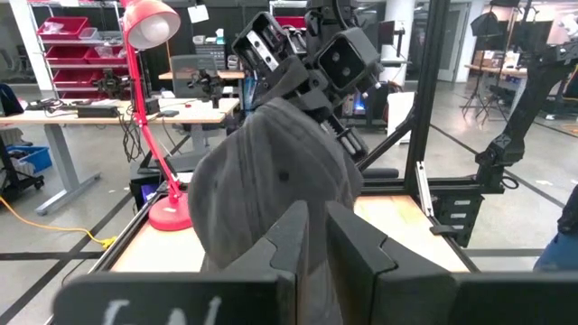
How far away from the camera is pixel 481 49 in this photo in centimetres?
450.7

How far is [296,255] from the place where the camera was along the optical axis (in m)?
0.066

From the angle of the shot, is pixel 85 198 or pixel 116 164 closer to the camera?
pixel 85 198

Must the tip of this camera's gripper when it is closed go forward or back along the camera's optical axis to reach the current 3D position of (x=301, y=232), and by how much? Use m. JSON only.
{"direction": "back", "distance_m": 0.031}

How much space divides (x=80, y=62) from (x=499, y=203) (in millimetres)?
4750

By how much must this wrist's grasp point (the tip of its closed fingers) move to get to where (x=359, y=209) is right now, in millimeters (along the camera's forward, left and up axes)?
(677, -174, -101)

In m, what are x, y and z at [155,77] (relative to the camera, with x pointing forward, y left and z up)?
(3.697, 1.725, 1.120)

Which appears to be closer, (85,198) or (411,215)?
(411,215)

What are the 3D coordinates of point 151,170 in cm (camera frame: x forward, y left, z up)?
(137.9, 66.3, -2.3)

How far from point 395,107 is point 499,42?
2.250 m

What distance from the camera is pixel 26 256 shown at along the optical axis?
6.366 feet

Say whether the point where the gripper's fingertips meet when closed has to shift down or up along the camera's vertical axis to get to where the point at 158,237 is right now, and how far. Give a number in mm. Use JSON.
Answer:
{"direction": "down", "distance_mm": 153}

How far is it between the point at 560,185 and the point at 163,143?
147.75 inches

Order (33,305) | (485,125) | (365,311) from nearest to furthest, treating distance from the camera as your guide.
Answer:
(365,311) < (33,305) < (485,125)

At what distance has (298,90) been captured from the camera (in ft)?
0.949

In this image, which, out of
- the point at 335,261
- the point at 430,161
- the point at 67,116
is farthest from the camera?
the point at 430,161

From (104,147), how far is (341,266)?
437.3 cm

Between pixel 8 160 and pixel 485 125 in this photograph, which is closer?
pixel 8 160

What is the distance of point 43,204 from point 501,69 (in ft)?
18.539

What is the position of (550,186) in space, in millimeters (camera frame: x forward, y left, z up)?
(2863, -2564, -209)

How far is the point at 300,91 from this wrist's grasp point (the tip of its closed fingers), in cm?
20.7

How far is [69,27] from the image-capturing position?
349.9cm

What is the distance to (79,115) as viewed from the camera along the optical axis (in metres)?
1.971

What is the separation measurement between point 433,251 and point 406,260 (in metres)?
0.656

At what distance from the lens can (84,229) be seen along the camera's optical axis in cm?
218.9

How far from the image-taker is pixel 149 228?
0.725 metres

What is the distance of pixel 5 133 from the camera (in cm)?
262.5
